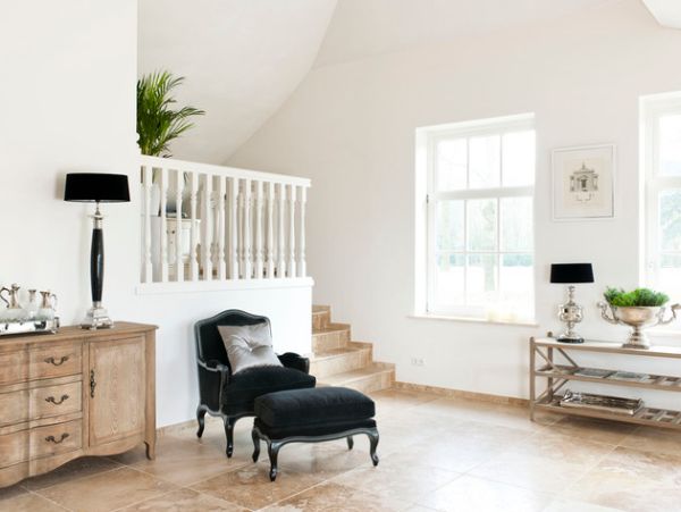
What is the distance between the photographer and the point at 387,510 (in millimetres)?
3379

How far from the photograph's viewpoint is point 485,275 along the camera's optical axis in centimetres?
612

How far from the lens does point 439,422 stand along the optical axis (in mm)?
5156

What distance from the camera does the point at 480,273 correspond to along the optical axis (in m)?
6.15

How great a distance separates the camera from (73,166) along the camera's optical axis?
4.23 metres

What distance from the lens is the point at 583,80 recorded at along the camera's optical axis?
5387 millimetres

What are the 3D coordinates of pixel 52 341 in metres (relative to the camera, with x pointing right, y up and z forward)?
(-1.62, -0.48, 3.63)

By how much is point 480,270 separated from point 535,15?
2321 mm

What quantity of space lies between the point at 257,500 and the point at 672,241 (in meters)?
3.82

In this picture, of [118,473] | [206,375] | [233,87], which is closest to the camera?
[118,473]

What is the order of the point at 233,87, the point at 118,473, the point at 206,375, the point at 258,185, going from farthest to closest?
the point at 233,87, the point at 258,185, the point at 206,375, the point at 118,473

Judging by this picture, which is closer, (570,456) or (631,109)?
(570,456)

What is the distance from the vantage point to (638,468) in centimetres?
408

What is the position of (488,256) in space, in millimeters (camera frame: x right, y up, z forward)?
(1400, 0, 6102)

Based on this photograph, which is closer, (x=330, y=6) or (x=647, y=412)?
(x=647, y=412)

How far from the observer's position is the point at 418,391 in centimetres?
631

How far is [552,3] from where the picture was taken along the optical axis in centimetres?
548

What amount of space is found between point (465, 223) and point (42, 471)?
419 centimetres

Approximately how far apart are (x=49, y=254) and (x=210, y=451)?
167 cm

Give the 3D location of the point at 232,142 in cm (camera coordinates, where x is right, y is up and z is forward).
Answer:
(-127, 132, 754)

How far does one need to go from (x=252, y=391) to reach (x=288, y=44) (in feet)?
12.5

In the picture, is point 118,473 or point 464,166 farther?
point 464,166

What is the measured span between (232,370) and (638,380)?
300cm
